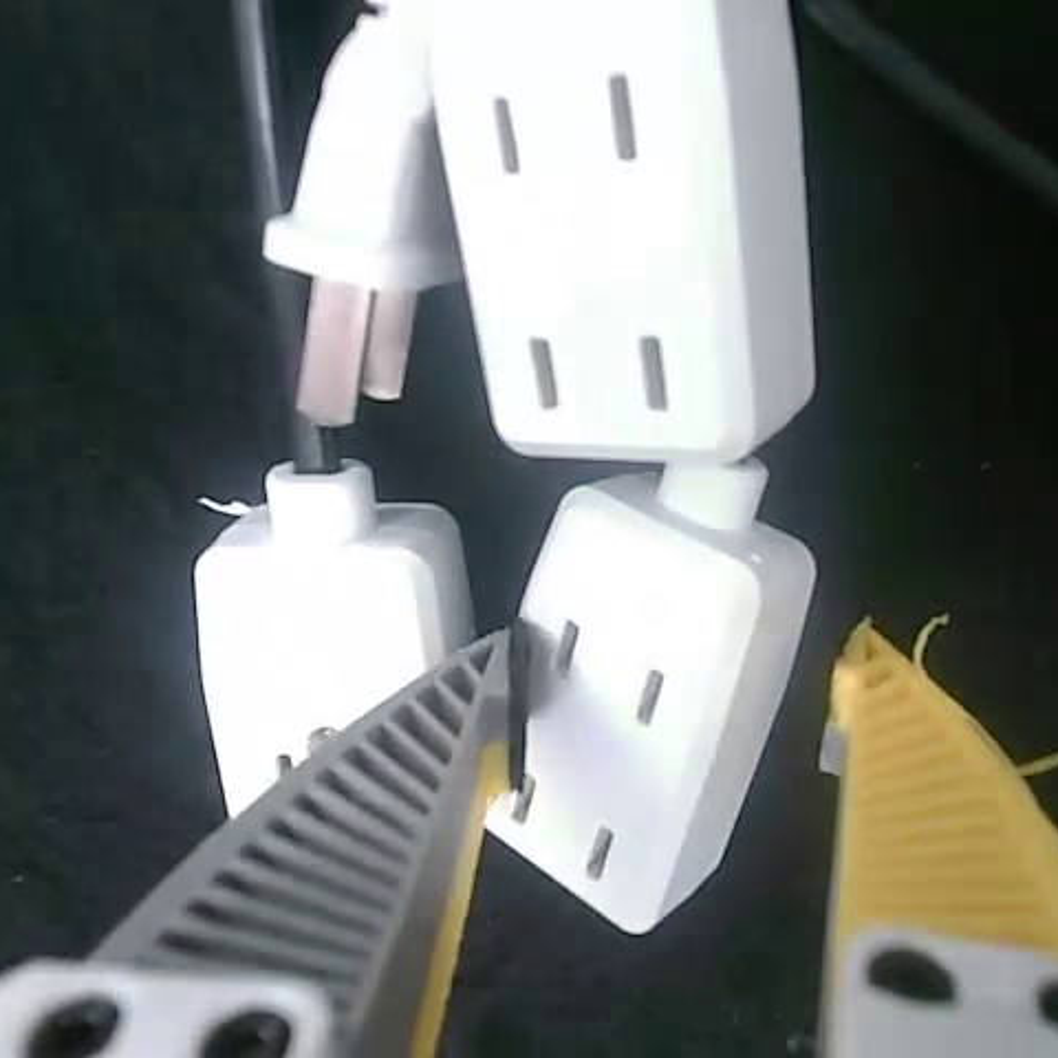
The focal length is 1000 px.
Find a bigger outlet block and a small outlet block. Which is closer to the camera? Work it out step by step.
Bigger outlet block: pixel (622, 223), depth ≈ 8.6 cm
Small outlet block: pixel (668, 752), depth ≈ 10.9 cm
Depths: 8.6 < 10.9
Answer: bigger outlet block
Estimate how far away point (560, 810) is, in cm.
11.8
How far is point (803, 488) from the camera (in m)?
0.120
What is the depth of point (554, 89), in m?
0.083
